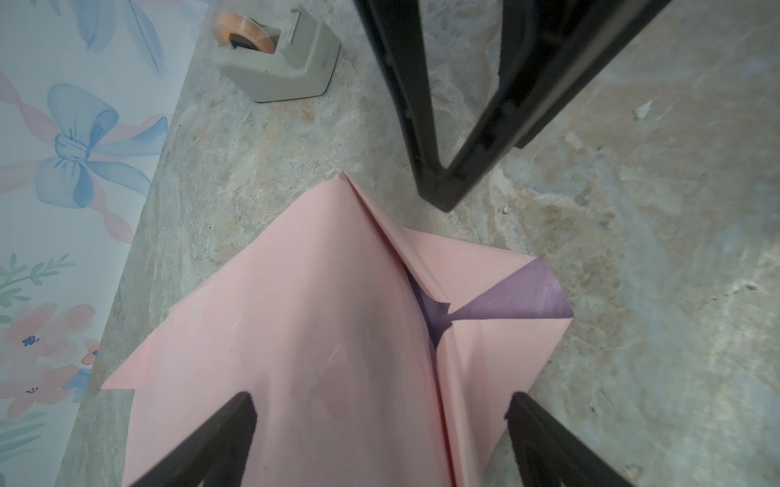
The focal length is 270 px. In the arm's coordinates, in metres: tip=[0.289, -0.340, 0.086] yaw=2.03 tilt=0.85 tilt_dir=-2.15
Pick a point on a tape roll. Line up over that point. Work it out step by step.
Tape roll: at (237, 31)
Spot straight below the gripper: (441, 371)
Error right in the image ≈ -0.146 m
Error up in the image ≈ 0.246 m
Image right, in the arm's axes = (cos(yaw), sin(yaw)) = (cos(2.03), sin(2.03)) = (-0.443, 0.896)
Image up, in the arm's axes = (-sin(yaw), cos(yaw)) = (-0.896, -0.443)
Move = error right * image right + error up * image up = -0.146 * (-0.443, 0.896) + 0.246 * (-0.896, -0.443) = (-0.156, -0.240) m
Goal = tip + move = (0.289, -0.340) + (-0.156, -0.240) = (0.133, -0.580) m
Length of the move = sqrt((-0.156)^2 + (-0.240)^2) = 0.286 m
Lined up before the move (within 0.02 m)? 0.286 >= 0.02, so no
